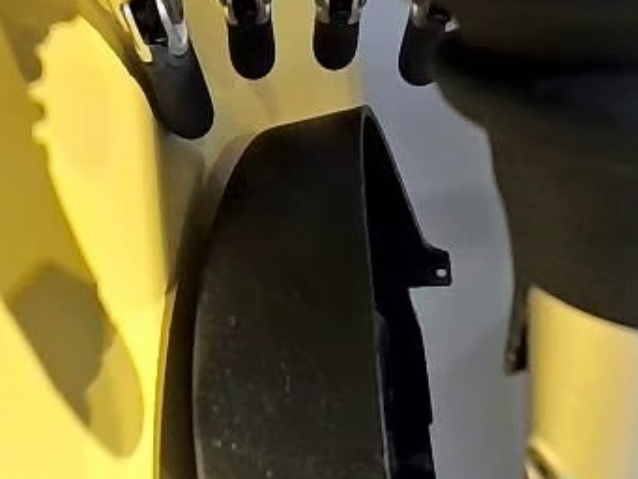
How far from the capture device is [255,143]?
0.617ft

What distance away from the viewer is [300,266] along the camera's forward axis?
6.48 inches

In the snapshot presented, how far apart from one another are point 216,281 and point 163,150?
0.134 ft

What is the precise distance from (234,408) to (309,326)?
29 mm

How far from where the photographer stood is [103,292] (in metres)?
0.135

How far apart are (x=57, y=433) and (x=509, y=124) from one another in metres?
0.106

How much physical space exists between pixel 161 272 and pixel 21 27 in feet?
0.243

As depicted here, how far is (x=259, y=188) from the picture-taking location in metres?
0.183

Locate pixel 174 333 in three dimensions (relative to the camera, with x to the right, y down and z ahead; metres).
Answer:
(-0.041, 0.027, 0.166)

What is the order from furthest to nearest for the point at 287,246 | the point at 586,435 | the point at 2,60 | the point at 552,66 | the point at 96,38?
the point at 287,246 → the point at 96,38 → the point at 2,60 → the point at 586,435 → the point at 552,66

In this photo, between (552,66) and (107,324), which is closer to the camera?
(552,66)

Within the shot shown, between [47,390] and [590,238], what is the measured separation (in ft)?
0.335

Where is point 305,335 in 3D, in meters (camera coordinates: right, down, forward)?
(-0.004, 0.025, 0.158)

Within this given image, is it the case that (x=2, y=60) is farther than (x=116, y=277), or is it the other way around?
(x=116, y=277)

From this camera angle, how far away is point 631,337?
7.0cm

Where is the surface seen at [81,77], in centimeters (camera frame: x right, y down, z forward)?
(-5.5, -3.7, 12.9)

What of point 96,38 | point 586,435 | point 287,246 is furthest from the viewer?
point 287,246

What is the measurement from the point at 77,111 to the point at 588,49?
0.108 meters

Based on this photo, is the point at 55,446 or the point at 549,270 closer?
the point at 549,270

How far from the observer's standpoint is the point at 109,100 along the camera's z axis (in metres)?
0.139

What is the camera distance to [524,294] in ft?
0.264

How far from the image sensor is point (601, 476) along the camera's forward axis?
8.1cm

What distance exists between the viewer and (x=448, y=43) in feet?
0.228
